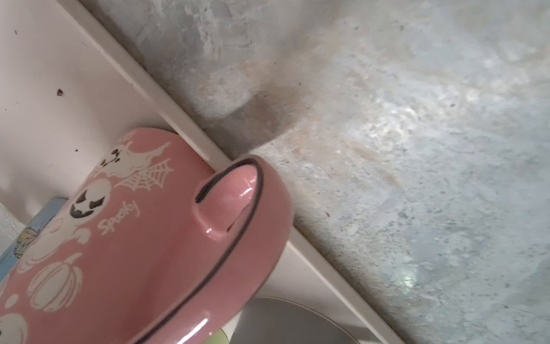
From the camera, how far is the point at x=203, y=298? 11.4 centimetres or so.
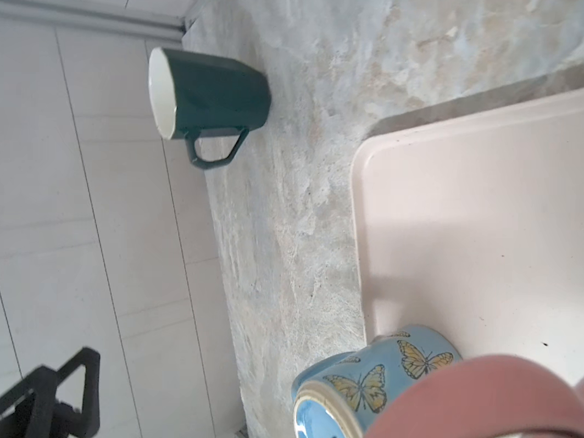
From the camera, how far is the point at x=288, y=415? 54.8 centimetres or so.
